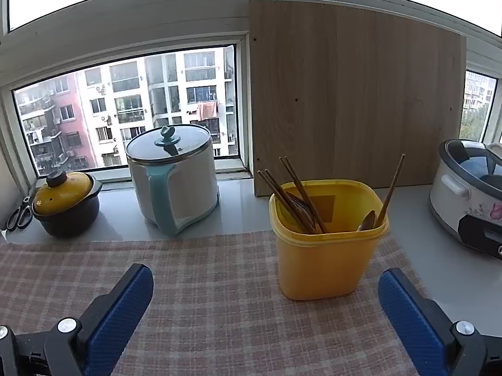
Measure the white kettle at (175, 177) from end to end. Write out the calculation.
True size ≈ 19.1 cm
Opposite edges: (163, 126), (188, 225)
Size in pixels = sqrt((188 - 163)^2 + (225 - 126)^2) = 102 px
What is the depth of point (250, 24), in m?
0.446
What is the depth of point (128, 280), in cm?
8.8
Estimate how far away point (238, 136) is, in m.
0.670
